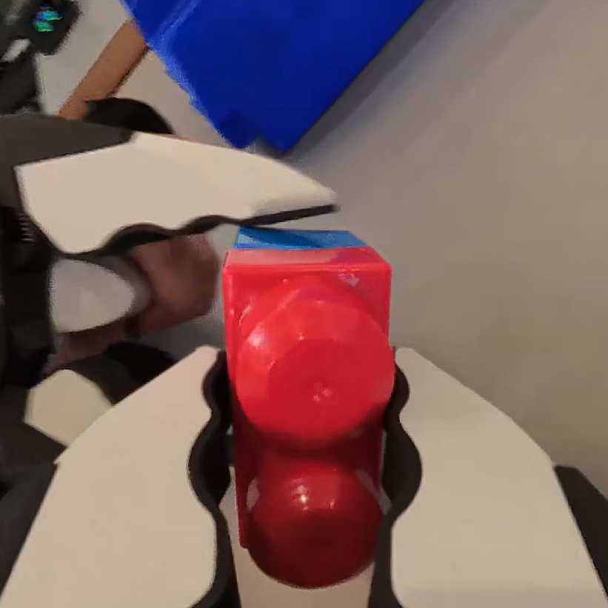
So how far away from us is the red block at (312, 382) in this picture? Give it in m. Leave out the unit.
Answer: 0.095
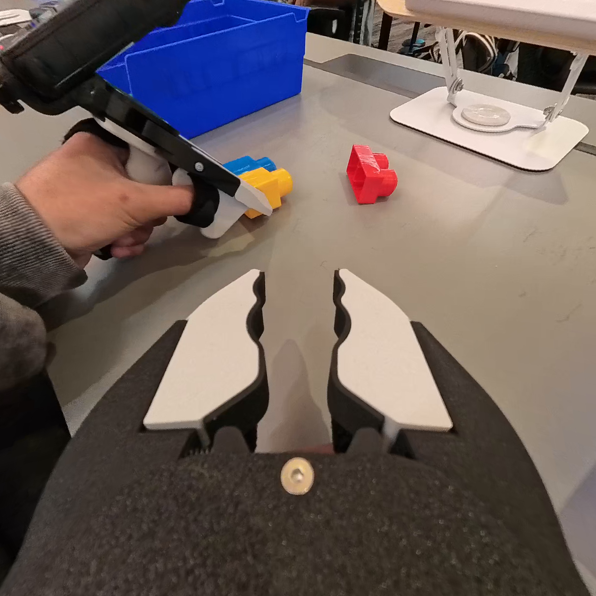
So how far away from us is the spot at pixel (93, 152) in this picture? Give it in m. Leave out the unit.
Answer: 0.181
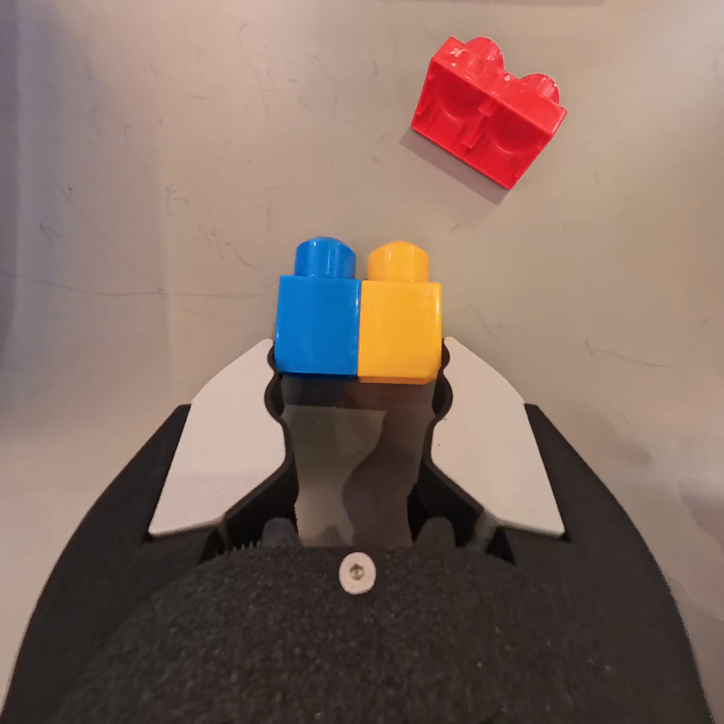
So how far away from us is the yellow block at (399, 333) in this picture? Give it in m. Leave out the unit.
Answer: 0.115
